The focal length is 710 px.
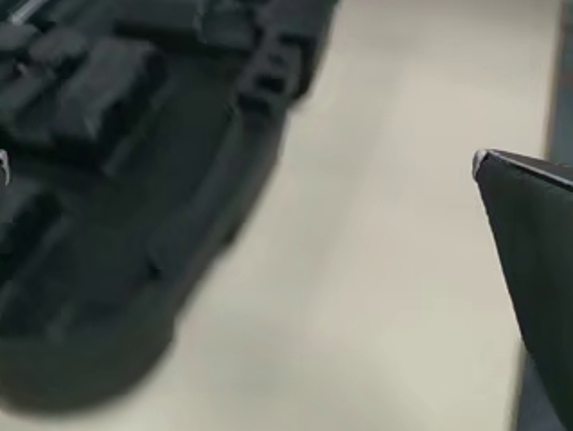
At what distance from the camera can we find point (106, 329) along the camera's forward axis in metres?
0.140

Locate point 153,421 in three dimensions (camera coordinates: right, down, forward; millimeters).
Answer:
(-28, 43, 151)

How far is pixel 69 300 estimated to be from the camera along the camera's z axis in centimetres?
16.4

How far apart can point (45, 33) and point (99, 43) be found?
0.025 metres

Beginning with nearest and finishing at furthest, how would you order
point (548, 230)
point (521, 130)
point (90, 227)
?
point (548, 230) → point (90, 227) → point (521, 130)

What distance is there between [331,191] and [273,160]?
0.019 metres

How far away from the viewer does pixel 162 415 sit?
152 mm

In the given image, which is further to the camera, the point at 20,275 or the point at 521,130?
the point at 521,130

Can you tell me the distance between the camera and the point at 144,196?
193 millimetres

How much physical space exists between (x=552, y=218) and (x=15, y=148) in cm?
16.3

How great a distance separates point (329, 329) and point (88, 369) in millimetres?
57

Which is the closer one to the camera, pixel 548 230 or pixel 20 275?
pixel 548 230

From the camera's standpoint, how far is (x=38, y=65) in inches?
8.78

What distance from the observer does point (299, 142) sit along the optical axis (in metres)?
0.223

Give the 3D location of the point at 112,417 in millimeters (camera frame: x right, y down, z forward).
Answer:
(-37, 43, 151)

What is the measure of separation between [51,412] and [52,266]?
0.126 feet

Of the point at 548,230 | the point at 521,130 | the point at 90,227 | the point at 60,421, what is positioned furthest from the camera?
the point at 521,130

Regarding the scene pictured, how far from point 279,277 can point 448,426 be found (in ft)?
0.170

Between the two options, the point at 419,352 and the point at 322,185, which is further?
the point at 322,185

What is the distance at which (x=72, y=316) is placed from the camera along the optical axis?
0.160 meters

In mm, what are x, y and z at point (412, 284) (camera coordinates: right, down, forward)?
(30, 17, 182)

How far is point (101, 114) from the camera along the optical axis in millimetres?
207

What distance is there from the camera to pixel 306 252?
190 mm
